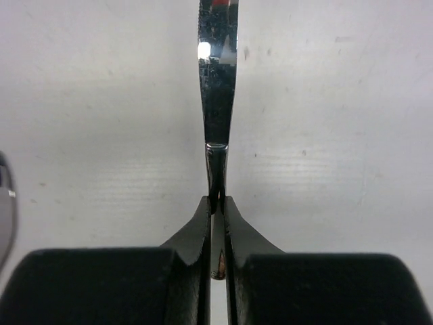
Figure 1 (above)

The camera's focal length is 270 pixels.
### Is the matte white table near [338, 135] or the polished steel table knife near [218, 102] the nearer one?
the polished steel table knife

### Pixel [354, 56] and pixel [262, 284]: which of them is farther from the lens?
pixel [354, 56]

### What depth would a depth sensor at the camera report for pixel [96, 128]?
roughly 18.7 cm

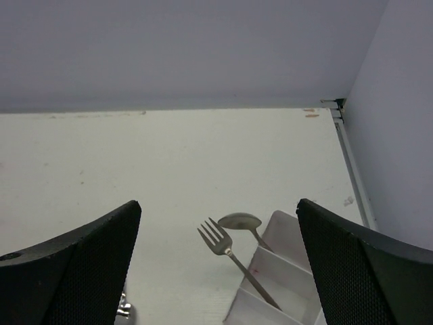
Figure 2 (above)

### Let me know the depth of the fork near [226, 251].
roughly 31.6 cm

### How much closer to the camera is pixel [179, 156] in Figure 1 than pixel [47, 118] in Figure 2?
46.0 cm

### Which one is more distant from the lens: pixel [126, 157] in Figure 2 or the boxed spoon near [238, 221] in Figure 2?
pixel [126, 157] in Figure 2

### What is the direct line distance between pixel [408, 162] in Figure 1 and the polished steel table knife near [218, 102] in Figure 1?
roughly 16.3 cm

